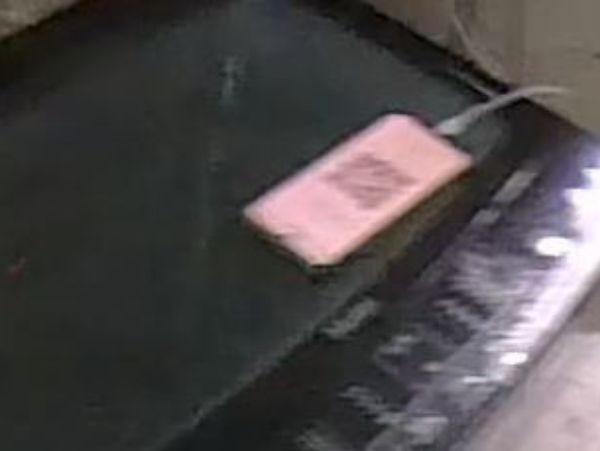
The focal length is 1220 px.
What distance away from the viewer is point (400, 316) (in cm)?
79.6

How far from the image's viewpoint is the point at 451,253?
2.752 feet

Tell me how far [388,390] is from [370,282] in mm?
94

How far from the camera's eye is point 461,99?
94.8 cm

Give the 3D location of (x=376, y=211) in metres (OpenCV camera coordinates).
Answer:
(0.053, -0.009, 0.838)

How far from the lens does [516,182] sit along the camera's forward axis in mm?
887

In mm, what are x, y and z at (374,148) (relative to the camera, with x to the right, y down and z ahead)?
(55, -56, 891)

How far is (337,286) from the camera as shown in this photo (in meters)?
0.818

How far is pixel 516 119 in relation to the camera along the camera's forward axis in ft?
3.050

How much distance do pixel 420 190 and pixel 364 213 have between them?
4.6 cm

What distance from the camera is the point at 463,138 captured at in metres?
0.912

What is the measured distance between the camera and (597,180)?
88.1cm

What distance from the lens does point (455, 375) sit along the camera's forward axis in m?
0.762

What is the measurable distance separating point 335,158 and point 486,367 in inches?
8.04

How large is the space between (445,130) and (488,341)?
196mm

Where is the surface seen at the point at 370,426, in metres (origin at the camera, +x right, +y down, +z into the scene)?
(0.043, 0.119, 0.733)
